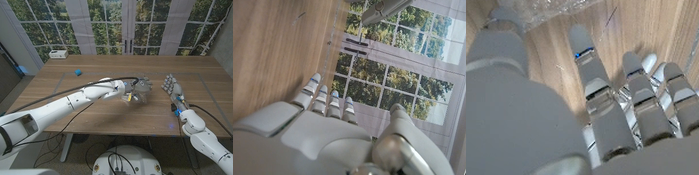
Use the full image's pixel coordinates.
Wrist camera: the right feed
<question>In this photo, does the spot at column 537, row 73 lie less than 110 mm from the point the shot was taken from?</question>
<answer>no</answer>
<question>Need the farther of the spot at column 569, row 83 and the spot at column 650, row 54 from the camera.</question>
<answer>the spot at column 650, row 54</answer>
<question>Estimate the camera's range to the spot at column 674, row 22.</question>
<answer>336 mm</answer>
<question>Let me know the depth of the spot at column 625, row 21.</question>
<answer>264 mm</answer>
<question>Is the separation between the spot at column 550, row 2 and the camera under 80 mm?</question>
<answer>no</answer>
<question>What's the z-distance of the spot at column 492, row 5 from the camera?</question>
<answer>169 mm</answer>
